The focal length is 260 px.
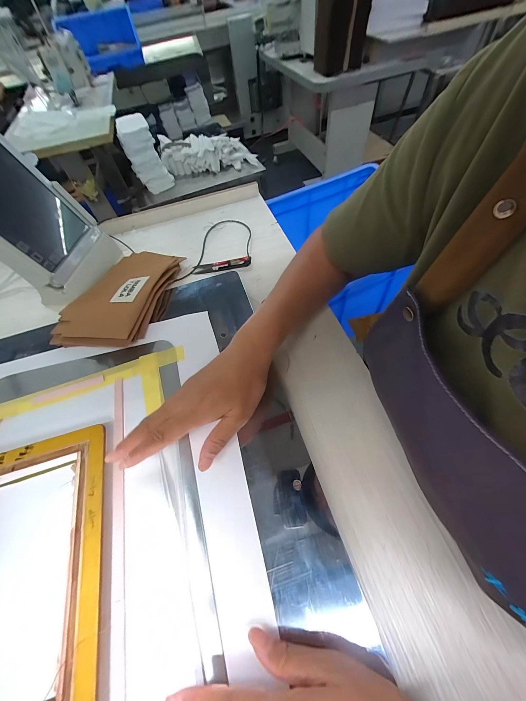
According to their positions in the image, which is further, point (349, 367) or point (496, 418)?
point (349, 367)

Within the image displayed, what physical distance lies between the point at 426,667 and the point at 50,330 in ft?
1.83

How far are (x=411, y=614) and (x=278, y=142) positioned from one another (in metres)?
2.85

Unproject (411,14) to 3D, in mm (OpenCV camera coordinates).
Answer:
(740, -1679, 1303)

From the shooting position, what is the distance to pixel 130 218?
22.48 inches

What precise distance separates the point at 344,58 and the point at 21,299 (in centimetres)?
173.9

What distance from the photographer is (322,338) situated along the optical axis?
0.37 meters

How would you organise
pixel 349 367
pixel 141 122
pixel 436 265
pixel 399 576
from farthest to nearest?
pixel 141 122, pixel 349 367, pixel 399 576, pixel 436 265

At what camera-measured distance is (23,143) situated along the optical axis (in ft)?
4.24

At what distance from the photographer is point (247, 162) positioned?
1.42 meters

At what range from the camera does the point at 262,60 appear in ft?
6.35

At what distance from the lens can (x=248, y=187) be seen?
0.58 m

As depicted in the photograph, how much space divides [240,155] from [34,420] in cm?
158.9

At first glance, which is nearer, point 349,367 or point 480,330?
point 480,330

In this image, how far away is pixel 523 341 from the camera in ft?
0.48

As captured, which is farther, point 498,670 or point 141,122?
point 141,122

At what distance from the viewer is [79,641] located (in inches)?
7.85

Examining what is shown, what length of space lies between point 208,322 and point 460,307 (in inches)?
11.51

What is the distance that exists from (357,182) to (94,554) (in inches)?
34.97

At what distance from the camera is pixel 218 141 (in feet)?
4.46

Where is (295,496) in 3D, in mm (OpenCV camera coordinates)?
(32, 143, 254)

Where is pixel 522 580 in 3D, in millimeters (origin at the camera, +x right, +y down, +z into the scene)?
(148, 131, 148)

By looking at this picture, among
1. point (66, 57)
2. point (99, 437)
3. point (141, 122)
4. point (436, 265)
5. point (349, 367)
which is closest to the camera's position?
point (436, 265)
